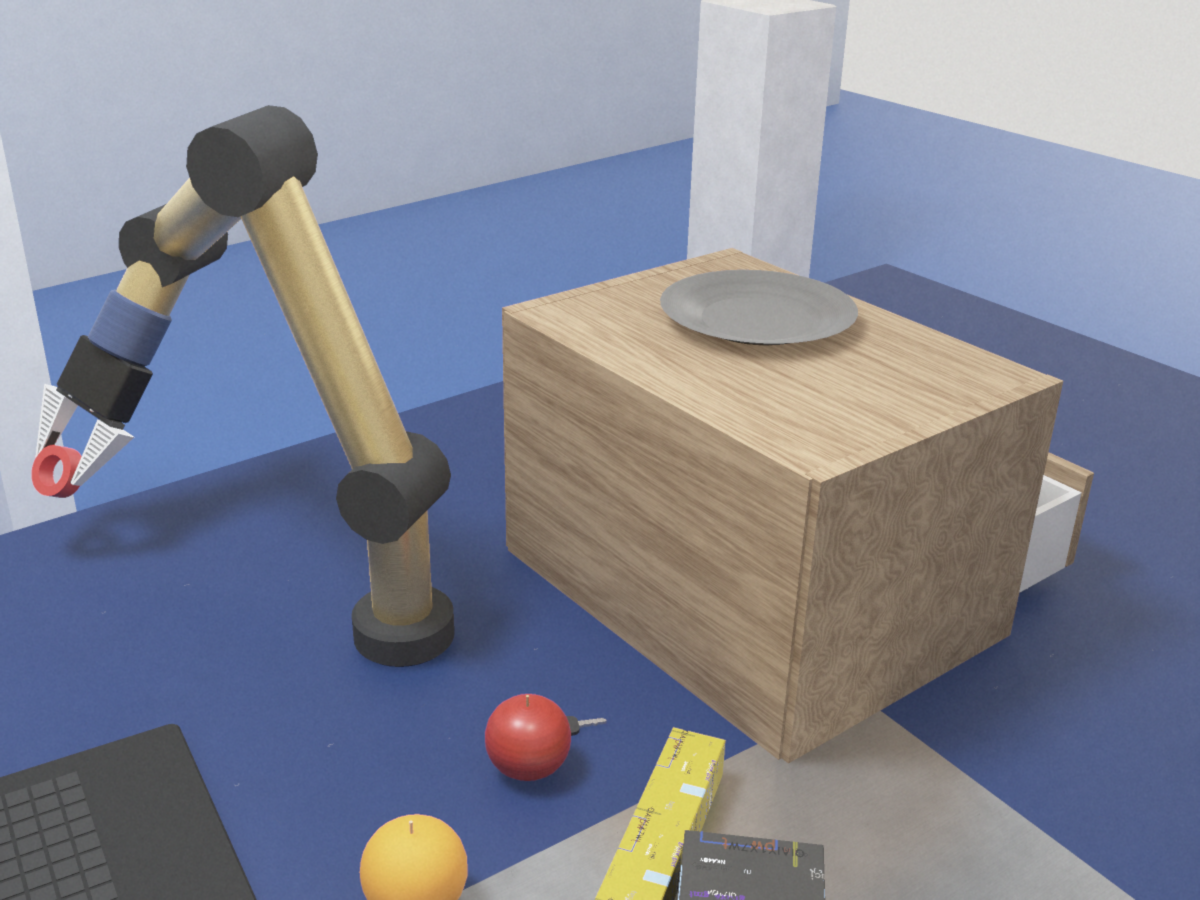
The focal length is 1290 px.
1. depth check: the plate at (759, 306) vs the point at (389, 167), which is farther
The point at (389, 167)
2. Given the point at (727, 653) and the point at (457, 455), return the one closer to the camera.
The point at (727, 653)
3. depth from camera for the point at (484, 465)
Measure in m.
About 1.52 meters
4. Estimate the camera's range to the point at (1073, 497). Measure in m.
About 1.27 meters
